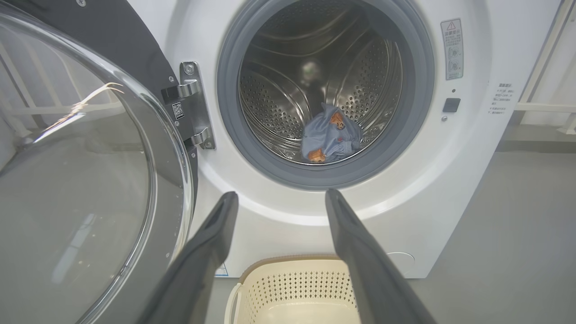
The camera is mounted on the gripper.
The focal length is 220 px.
1. Which is nearer in depth, the surface at (272, 109) or the surface at (206, 193)? Tell me briefly.
That's the surface at (206, 193).
2. Between the surface at (228, 11) and the surface at (206, 193), what's the distance in m? No need to be exact. Tell me briefly.
The distance is about 0.31 m.
3. Tell me if the surface at (263, 229) is farther away than the surface at (474, 71).
yep
4. Between the surface at (209, 48) and the surface at (263, 229), how far is it in m? No need to be exact. Tell me briefly.
I get 0.36 m.
5. what is distance between the surface at (525, 37) and the surface at (272, 109)
Use m. No need to be exact. Tell me briefly.
0.60 m
6. How far is the surface at (525, 37) from me, looking through this camera in m? No need to be exact. Tell me briefly.
It's about 0.28 m away.
